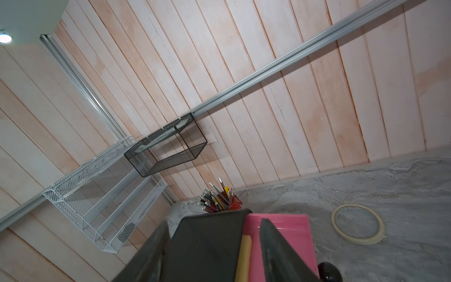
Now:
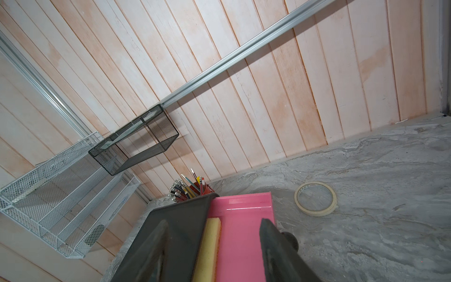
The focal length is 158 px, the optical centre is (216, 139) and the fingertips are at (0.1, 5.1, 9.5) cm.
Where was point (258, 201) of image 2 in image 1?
[293, 223]
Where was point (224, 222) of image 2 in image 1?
[255, 240]
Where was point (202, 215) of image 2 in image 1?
[237, 231]
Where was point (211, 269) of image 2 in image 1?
out of view
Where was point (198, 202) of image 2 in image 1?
[232, 216]
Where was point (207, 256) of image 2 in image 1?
[242, 275]
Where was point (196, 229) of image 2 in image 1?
[231, 246]
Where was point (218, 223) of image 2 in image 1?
[249, 240]
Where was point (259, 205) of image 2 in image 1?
[294, 226]
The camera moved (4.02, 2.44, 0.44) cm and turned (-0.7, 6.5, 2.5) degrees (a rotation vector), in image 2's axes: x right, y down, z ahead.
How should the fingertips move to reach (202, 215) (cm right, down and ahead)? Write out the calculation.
Same point in image 1: (237, 231)
Lens distortion: small
Without the rotation = (237, 231) rotated by (0.7, -6.5, -2.5) degrees = (223, 227)
Parallax in x = 223 - 202 = 21 px
Pixels from centre = 223 - 216 = 7 px
Depth = (focal length * move right - pixels from centre * move ahead) / parallax = (158 * 4.02 - 7 * 0.44) / 21 = (635.16 - 3.08) / 21 = 632.08 / 21 = 30.1 cm
Right of the camera: about -2.6 cm
Down from the camera: about 13.6 cm
Offset = (right, down, depth) - fingertips = (-2.6, 13.6, 30.1) - (0.1, 5.1, 9.5) = (-2.7, 8.5, 20.6) cm
Between the fingers? no
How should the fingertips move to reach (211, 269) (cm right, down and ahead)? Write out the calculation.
Same point in image 1: out of view, so can't triangulate
Estimated depth: about 23.9 cm
Right of the camera: about -0.7 cm
Down from the camera: about 18.5 cm
Offset = (right, down, depth) - fingertips = (-0.7, 18.5, 23.9) - (0.1, 5.1, 9.5) = (-0.8, 13.4, 14.4) cm
Between the fingers? no
